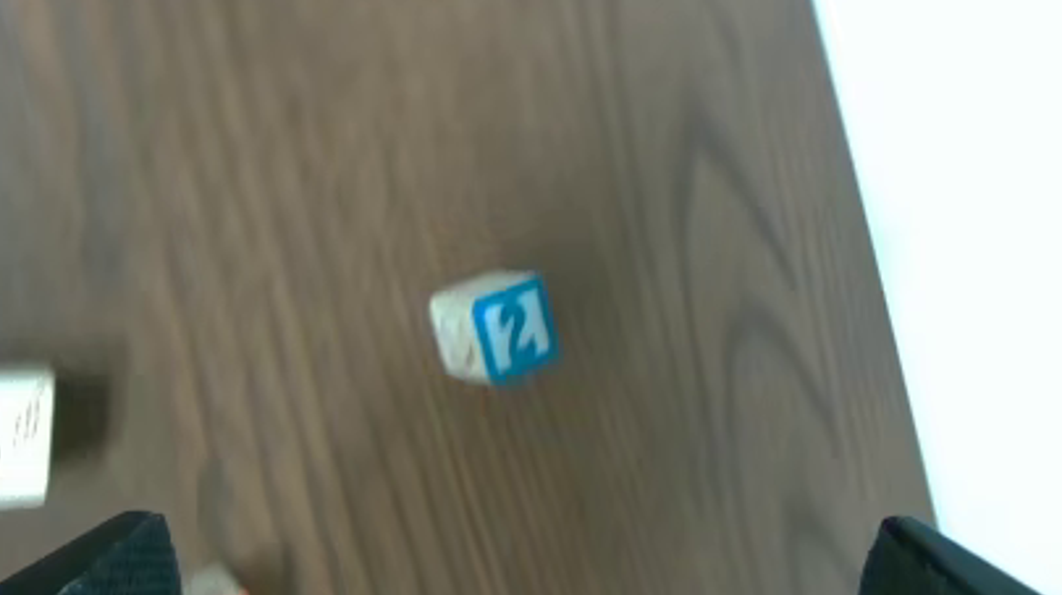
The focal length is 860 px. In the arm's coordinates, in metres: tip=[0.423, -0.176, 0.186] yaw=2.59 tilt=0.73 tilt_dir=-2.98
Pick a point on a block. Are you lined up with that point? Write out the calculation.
Block: at (491, 315)
Going straight down, the gripper lands at: (143, 367)
Offset right in the picture ≈ 0.102 m
Offset up in the picture ≈ 0.015 m
Picture right, in the arm's axes = (cos(yaw), sin(yaw)) = (cos(2.59), sin(2.59)) = (-0.852, 0.524)
Picture up, in the arm's axes = (-sin(yaw), cos(yaw)) = (-0.524, -0.852)
Move = offset right × picture right + offset up × picture up = 0.102 × (-0.852, 0.524) + 0.015 × (-0.524, -0.852) = (-0.095, 0.041) m
New position = tip + move = (0.423, -0.176) + (-0.095, 0.041) = (0.328, -0.135) m
Distance to move = √((-0.095)² + 0.041²) = 0.103 m
Lined up (within 0.02 m)? 0.103 ≥ 0.02, so no
